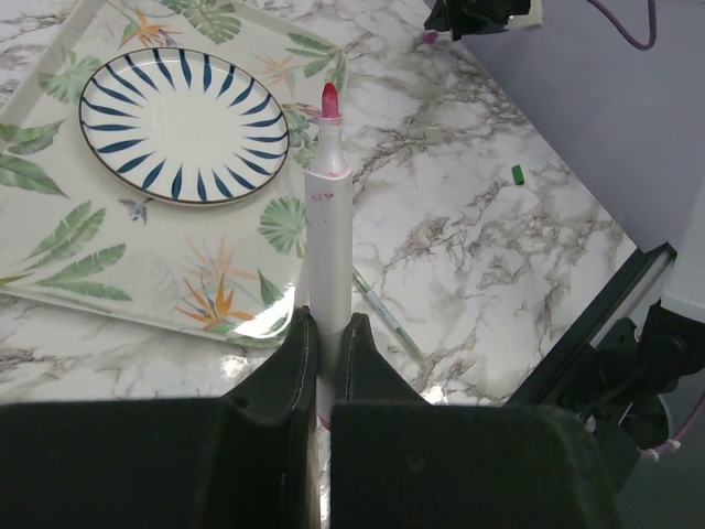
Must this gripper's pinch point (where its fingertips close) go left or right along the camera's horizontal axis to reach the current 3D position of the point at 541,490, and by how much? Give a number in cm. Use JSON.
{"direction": "right", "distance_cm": 2.0}

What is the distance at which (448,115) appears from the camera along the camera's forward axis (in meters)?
0.65

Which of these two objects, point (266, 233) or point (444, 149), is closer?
point (266, 233)

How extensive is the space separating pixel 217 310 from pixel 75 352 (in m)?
0.12

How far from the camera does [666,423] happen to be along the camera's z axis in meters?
0.55

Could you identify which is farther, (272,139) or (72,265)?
(272,139)

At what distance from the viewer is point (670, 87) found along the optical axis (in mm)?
611

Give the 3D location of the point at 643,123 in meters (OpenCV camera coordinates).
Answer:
(0.441, -0.223, 0.653)

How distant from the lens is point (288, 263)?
1.441 feet

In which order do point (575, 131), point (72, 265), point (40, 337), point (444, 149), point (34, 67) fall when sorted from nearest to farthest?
1. point (40, 337)
2. point (72, 265)
3. point (34, 67)
4. point (444, 149)
5. point (575, 131)

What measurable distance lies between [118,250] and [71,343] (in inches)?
3.42

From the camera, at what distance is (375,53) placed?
2.127ft

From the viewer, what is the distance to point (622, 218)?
0.73 metres

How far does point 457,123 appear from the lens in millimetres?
650

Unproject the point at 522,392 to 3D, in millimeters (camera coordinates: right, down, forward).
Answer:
(190, 140, 488)

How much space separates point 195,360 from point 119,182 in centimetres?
18.6

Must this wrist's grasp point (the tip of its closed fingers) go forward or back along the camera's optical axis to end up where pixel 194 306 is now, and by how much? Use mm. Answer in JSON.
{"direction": "forward", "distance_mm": 238}

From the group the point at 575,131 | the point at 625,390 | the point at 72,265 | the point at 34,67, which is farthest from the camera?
the point at 575,131

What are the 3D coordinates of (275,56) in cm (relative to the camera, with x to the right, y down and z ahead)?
(-10.4, -27.7, 55.8)

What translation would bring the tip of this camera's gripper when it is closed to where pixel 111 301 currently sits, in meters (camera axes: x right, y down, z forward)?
(-0.200, 0.008, 0.214)

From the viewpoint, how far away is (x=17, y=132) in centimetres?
39.2

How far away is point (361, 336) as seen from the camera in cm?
12.0

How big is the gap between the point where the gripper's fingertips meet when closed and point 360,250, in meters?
0.34

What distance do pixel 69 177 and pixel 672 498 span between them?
2.399ft

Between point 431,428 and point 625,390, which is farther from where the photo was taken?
point 625,390

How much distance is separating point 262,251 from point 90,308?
157 millimetres

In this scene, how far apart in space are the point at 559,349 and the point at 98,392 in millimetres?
498
